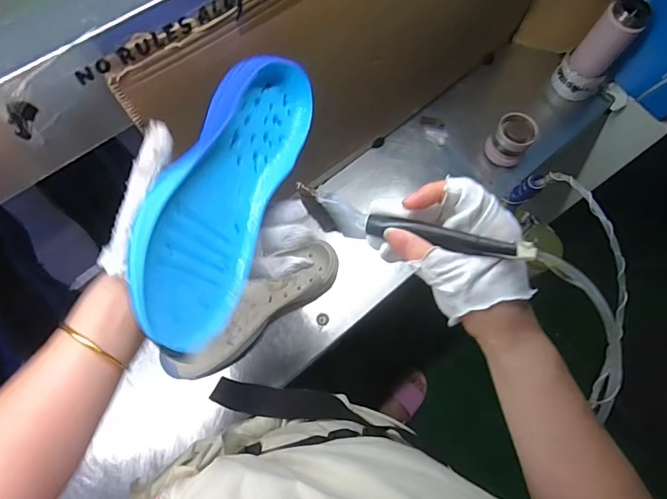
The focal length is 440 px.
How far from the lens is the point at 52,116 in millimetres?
334

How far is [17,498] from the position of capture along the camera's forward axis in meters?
0.305

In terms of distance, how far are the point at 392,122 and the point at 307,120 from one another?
1.266ft

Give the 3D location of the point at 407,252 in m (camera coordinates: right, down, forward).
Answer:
(0.049, 0.002, 0.291)

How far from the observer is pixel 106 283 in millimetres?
352

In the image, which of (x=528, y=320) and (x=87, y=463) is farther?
(x=87, y=463)

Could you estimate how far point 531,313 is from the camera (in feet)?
0.964

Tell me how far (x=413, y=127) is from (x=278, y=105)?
430 mm

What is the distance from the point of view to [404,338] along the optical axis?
53.96 inches

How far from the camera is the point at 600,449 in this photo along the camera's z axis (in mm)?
291

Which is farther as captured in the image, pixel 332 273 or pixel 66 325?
pixel 332 273

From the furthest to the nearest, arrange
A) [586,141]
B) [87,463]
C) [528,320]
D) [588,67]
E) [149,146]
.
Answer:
[586,141] → [588,67] → [87,463] → [149,146] → [528,320]

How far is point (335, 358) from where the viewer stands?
2.250 feet

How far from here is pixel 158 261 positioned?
33.3 cm

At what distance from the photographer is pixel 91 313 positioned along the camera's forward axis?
1.133 feet

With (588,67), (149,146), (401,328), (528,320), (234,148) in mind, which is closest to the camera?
(528,320)

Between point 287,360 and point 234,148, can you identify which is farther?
point 287,360

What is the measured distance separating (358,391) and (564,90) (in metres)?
1.036

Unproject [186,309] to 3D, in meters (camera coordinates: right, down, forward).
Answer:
(-0.112, 0.046, 0.345)

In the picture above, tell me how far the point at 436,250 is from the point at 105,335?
25.3 cm

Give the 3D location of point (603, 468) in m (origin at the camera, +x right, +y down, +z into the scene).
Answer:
(0.183, 0.149, 0.289)

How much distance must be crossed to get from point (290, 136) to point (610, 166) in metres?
0.840

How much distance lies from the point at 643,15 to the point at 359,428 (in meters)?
0.751
